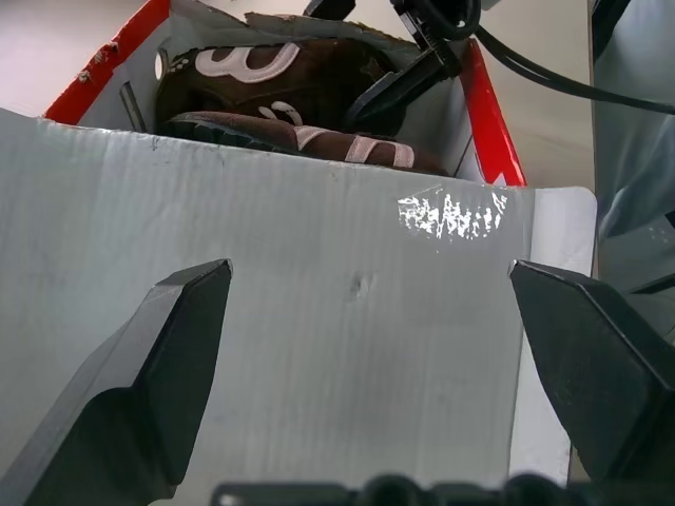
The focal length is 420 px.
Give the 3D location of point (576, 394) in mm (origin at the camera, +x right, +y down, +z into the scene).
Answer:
(45, 26, 77)

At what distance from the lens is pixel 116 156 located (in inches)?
5.47

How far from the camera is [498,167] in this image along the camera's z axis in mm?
181

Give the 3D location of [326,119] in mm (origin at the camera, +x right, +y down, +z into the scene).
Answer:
(-6, -75, 229)

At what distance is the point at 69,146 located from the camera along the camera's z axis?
13.7 centimetres

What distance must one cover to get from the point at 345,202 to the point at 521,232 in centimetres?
6.4

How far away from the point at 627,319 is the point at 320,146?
13.5 cm

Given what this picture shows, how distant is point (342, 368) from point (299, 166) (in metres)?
0.071

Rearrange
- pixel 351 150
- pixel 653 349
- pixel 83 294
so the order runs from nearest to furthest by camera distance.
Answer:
pixel 653 349 < pixel 83 294 < pixel 351 150

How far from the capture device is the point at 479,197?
0.147 m

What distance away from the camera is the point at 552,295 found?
0.285 ft

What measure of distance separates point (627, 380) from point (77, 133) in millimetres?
164

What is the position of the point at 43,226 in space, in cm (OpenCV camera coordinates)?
(-9.5, -0.9, 13.2)

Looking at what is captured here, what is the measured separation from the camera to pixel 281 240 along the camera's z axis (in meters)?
0.142

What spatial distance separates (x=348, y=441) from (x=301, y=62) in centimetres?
18.9

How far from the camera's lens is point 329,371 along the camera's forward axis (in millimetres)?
136

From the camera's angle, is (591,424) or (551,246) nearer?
(591,424)

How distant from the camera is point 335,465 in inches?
5.22

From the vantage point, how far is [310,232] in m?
0.143

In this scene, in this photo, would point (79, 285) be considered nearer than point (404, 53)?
Yes

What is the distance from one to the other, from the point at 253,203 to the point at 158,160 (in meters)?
0.035

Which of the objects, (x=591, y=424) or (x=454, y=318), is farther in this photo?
(x=454, y=318)

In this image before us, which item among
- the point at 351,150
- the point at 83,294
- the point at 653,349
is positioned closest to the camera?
the point at 653,349
